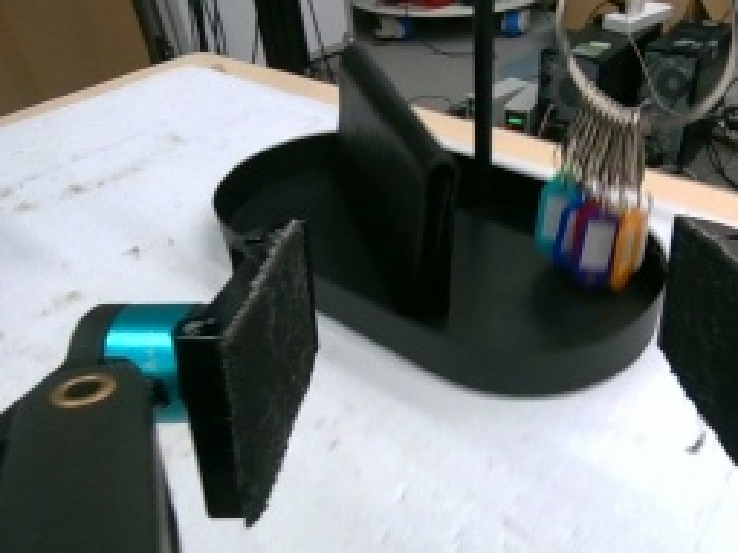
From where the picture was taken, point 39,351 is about 360 millimeters away.
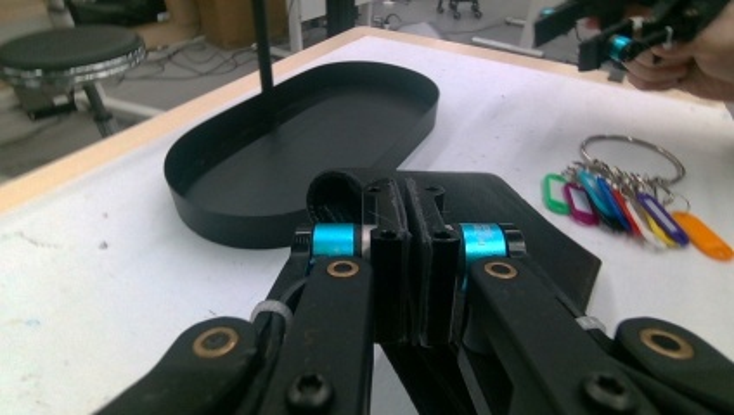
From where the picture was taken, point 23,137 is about 1535 millimeters away.
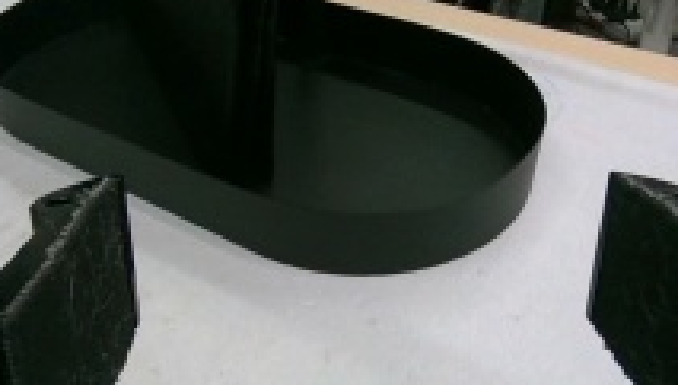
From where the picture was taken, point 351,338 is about 232 millimeters away.
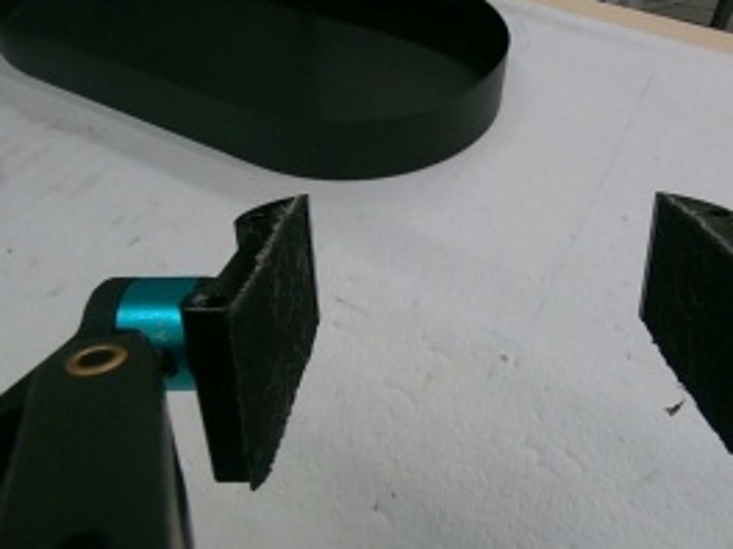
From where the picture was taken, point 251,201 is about 251 millimeters away.
